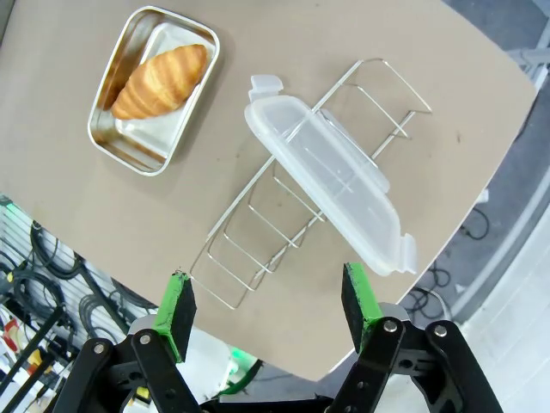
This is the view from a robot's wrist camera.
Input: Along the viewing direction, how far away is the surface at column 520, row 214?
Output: Approximately 123.1 cm.
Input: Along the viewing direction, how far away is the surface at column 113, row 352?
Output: Approximately 8.7 cm.
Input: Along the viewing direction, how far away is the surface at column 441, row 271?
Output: Approximately 136.0 cm.
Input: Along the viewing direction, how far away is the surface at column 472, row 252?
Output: Approximately 131.8 cm.
